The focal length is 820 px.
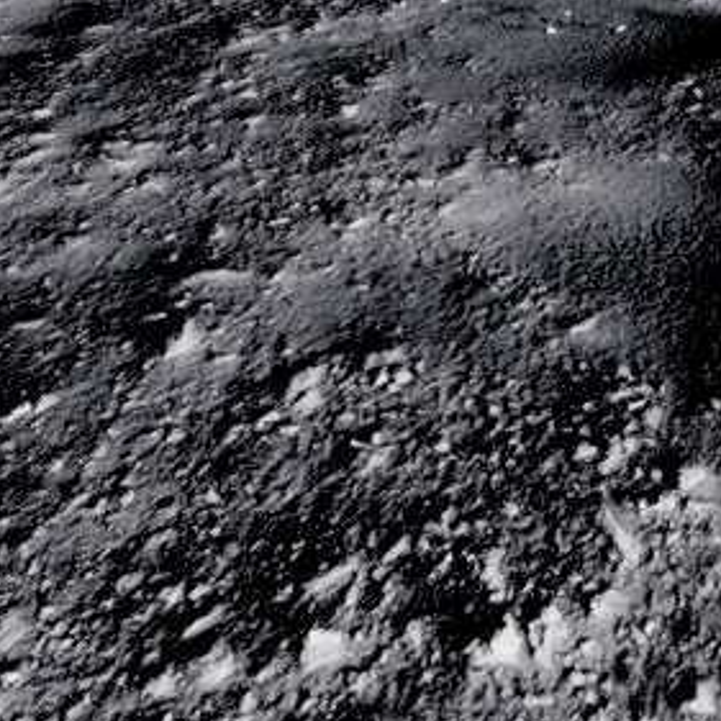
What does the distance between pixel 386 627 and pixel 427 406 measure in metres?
0.53

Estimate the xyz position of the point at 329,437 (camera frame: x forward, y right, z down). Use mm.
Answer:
(1787, -61, 158)

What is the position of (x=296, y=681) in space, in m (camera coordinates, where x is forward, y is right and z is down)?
(1.41, -0.10, 0.52)

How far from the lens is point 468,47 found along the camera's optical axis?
3348 millimetres

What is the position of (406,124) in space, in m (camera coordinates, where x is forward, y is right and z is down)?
(2.84, 0.17, -0.84)

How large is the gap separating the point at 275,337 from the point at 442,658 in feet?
2.92

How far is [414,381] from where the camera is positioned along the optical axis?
190cm

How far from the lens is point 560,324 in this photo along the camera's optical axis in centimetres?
203

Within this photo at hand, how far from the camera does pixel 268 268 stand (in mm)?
2241

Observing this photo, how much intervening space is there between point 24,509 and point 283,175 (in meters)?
1.35

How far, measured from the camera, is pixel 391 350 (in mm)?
1980

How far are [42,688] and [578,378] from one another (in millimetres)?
1225

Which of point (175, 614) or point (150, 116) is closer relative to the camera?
point (175, 614)

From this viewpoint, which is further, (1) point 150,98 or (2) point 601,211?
(1) point 150,98

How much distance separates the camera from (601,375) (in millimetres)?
1891

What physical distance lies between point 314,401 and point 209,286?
0.53 meters

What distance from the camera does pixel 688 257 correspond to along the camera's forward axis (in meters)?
2.21

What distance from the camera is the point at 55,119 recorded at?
297 cm

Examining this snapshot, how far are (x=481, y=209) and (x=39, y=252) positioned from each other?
128cm

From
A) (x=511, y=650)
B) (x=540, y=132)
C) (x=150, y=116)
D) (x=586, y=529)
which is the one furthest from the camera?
(x=150, y=116)

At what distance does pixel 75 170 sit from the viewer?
270cm

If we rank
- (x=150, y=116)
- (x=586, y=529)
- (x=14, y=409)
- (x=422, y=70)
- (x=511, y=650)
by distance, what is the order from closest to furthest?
(x=511, y=650) < (x=586, y=529) < (x=14, y=409) < (x=150, y=116) < (x=422, y=70)

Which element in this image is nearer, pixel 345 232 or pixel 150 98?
pixel 345 232
